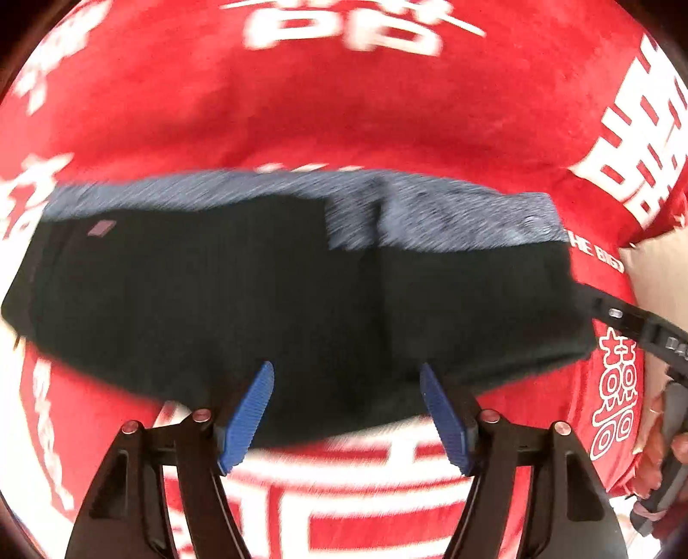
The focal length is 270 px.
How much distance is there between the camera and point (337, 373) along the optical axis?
0.540ft

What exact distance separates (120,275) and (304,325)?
182mm

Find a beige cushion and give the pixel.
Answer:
(658,275)

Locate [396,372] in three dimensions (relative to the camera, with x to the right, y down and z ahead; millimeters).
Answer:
(33, 51, 163)

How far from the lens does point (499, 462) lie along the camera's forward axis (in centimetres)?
5.2

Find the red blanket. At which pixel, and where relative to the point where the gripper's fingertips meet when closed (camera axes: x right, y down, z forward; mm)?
(344, 107), offset (-1, -185, 46)

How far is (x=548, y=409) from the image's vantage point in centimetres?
17.9

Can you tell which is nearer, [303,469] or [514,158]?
[303,469]

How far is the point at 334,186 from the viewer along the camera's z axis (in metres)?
0.198

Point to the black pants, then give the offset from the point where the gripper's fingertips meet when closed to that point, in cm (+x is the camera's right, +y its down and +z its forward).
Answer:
(267,310), offset (-5.3, -2.3, 4.3)

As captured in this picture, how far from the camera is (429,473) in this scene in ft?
0.493

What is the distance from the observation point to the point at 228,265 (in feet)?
0.591

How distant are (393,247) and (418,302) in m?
0.043

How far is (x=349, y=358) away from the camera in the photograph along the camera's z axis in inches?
6.57

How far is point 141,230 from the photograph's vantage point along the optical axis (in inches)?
7.29

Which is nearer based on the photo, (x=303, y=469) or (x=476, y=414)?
(x=476, y=414)

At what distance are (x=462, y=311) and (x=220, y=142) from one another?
0.253 meters

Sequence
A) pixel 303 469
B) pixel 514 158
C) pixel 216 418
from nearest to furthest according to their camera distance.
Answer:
pixel 216 418 → pixel 303 469 → pixel 514 158

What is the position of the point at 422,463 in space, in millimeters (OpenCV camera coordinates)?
(54, 120, 153)

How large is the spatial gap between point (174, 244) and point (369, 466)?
0.226 metres
